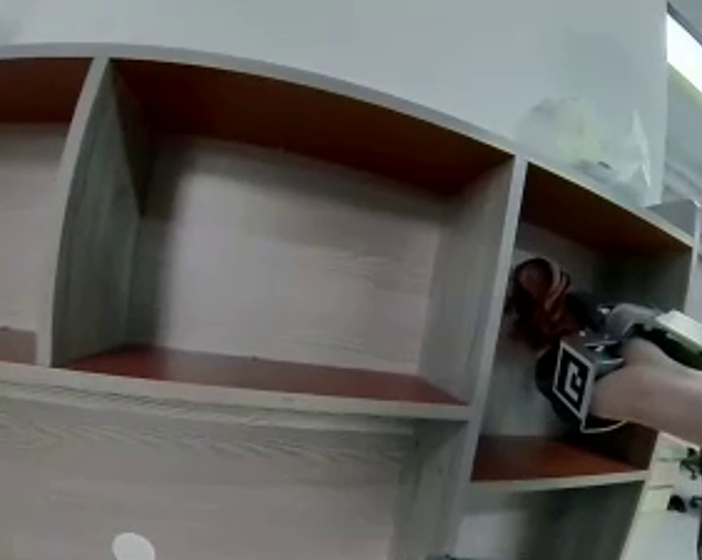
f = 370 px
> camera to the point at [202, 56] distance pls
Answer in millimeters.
256mm
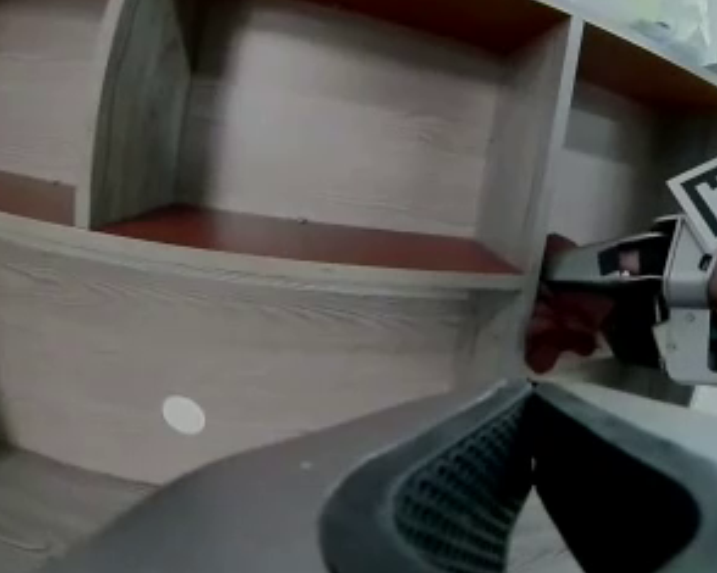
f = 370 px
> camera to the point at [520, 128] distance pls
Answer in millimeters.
270mm
